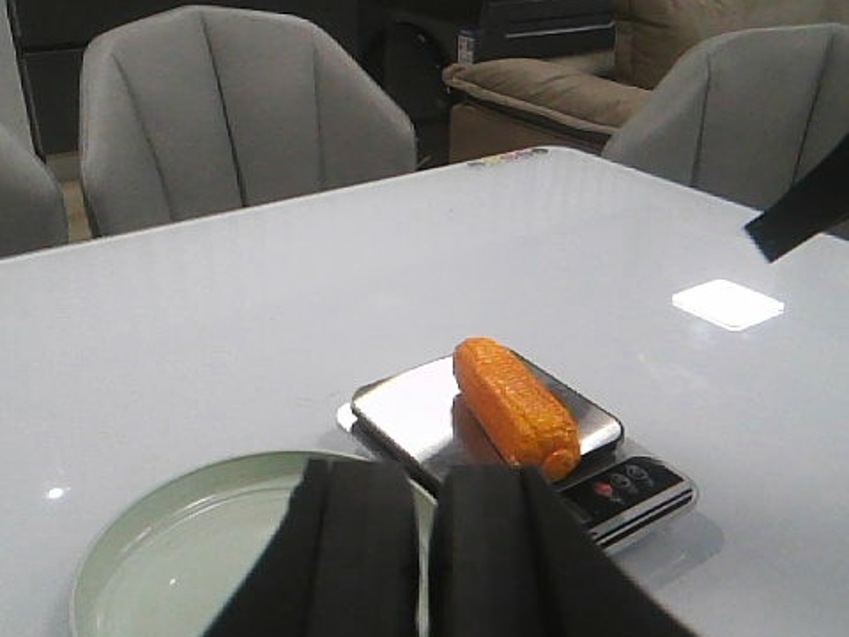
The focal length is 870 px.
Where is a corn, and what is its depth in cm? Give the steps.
Pixel: (527, 425)
Endpoints: (488, 433), (542, 382)
Apparent size = sqrt((542 - 488)**2 + (433 - 382)**2) = 74 px
Physical size ~ 4.4 cm
Depth = focal length * physical size / apparent size = 870 * 4.4 / 74 = 51.7 cm
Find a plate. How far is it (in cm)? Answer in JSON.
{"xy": [167, 565], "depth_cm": 47.4}
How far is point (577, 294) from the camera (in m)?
0.800
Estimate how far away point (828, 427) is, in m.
0.618
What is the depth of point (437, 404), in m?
0.567
